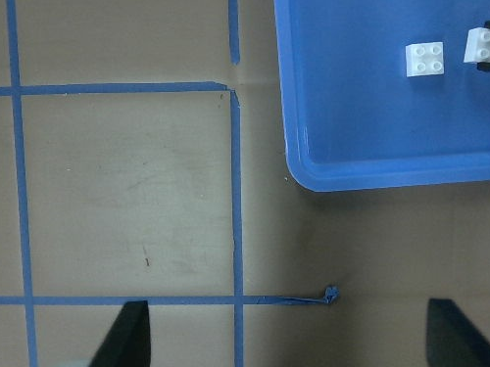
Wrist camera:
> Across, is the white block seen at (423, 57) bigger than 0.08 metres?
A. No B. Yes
A
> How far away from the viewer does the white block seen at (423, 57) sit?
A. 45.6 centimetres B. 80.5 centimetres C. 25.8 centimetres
A
